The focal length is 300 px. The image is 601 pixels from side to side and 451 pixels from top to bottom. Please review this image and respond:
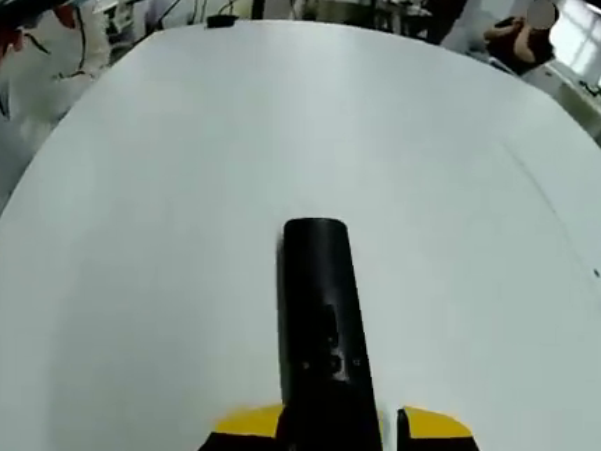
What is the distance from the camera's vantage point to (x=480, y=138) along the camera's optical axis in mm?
301

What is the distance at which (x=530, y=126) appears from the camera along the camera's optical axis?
0.388 m

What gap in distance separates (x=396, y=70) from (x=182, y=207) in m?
0.392

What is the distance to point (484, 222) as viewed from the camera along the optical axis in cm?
21.0

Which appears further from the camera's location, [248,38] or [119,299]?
[248,38]

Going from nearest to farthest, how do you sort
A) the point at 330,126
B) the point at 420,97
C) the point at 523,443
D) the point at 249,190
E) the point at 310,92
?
the point at 523,443
the point at 249,190
the point at 330,126
the point at 310,92
the point at 420,97

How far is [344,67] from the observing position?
379 mm

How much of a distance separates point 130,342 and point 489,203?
29.2 cm

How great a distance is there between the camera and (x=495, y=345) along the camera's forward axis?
0.469 feet

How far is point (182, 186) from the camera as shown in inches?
8.05

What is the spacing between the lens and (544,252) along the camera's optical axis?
19.8 cm

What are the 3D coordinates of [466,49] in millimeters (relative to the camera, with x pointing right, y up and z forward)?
(920, 1101, 1328)

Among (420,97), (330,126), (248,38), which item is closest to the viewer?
(330,126)

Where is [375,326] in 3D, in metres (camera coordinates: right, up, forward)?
(0.040, -0.054, 0.149)

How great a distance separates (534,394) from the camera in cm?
12.0

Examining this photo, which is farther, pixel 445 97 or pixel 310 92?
pixel 445 97

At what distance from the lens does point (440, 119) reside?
0.314 meters

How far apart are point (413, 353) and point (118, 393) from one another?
0.162 m

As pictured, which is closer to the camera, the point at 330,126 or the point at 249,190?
the point at 249,190

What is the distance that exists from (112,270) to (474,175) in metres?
0.311

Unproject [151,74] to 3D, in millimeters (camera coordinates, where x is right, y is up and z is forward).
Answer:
(-216, 219, 343)

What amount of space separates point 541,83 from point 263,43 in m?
2.618

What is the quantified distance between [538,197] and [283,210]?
278 millimetres
